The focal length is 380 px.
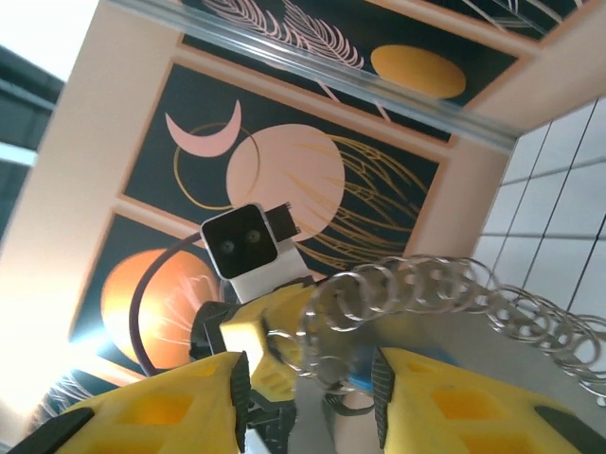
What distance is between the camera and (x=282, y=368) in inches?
6.20

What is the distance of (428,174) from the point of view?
30.60 inches

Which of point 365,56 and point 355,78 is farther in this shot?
point 355,78

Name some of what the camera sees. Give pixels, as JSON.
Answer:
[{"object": "keyring", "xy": [417, 284]}]

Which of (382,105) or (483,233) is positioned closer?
(483,233)

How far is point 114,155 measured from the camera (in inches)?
31.62

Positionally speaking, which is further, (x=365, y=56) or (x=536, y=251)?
(x=365, y=56)

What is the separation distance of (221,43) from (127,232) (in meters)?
0.451

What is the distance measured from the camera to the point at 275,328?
0.502 feet

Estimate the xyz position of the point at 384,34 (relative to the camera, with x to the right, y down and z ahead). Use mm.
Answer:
(132, -316, 598)

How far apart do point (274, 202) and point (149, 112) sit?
0.335 meters

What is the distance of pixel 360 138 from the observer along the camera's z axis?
2.577 feet

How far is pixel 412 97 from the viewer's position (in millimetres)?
754

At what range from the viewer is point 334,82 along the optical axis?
0.774 m

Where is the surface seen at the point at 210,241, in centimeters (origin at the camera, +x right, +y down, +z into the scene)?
(-6.0, 0.7, 24.2)

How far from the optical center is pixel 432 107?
75.3 cm

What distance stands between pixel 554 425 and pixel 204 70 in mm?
866

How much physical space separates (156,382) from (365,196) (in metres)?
0.738
